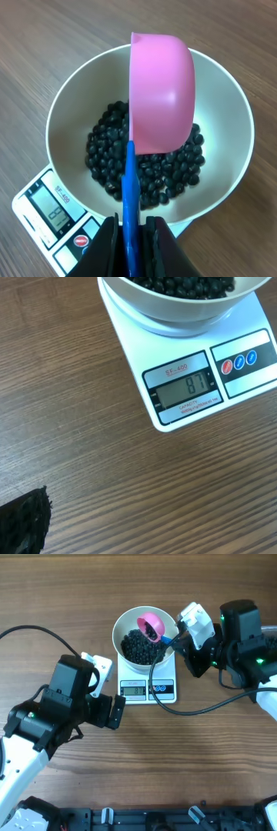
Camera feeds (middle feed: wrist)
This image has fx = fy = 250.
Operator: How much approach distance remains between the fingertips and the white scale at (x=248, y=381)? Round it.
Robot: Around 17 centimeters forward.
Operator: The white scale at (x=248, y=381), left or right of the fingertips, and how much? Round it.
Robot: About 8 centimeters right.
